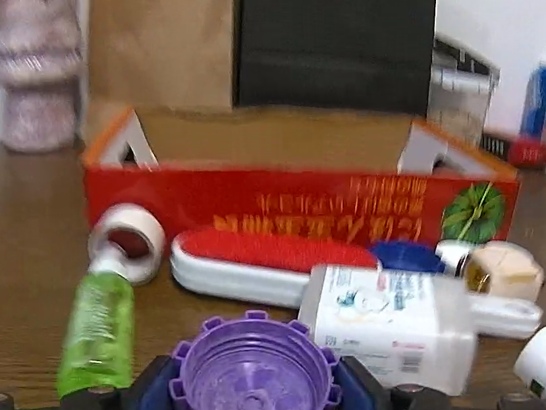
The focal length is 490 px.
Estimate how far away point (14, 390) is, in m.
0.217
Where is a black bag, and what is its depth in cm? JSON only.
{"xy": [336, 18], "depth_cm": 57.3}
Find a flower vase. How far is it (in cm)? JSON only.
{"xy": [33, 70], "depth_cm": 56.0}
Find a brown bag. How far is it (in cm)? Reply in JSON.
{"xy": [162, 30], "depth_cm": 60.6}
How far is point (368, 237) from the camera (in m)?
0.354
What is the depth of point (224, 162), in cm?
54.6
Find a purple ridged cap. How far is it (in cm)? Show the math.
Location: (253, 387)
Opposite edges: (175, 405), (333, 373)
Apparent size = sqrt((333 - 175)^2 + (405 - 373)^2) = 161 px
Real size ≈ 4.6 cm
Distance = focal length * real size / apparent size = 490 * 4.6 / 161 = 14.0 cm
